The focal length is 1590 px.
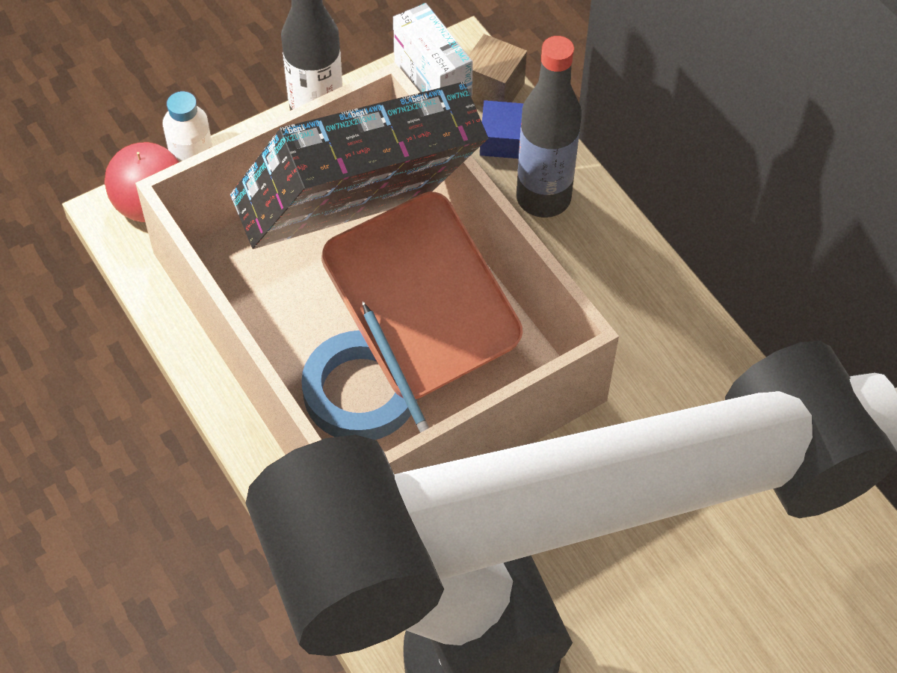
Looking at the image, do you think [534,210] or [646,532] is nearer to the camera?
[646,532]

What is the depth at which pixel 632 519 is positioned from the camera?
1.24 meters

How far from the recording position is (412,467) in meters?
1.44

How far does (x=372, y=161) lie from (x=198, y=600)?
1210 millimetres

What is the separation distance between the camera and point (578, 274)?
1661mm

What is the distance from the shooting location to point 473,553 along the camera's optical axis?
114.8 centimetres

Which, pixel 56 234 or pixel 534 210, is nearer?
pixel 534 210

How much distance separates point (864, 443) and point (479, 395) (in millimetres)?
402

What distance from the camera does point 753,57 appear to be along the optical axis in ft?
5.64

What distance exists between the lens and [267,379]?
4.756ft

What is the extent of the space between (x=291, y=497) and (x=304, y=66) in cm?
68.2

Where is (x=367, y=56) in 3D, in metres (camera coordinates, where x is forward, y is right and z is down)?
(3.039, -0.155, -0.535)

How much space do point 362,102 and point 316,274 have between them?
0.19 meters

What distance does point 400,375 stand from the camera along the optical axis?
1.51 meters

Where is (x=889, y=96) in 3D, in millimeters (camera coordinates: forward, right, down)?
(1541, 427, -233)

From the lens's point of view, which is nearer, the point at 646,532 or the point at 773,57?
the point at 646,532

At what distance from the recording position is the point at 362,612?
1.08 metres

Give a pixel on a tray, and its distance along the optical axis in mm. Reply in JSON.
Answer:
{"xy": [422, 292], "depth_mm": 1562}
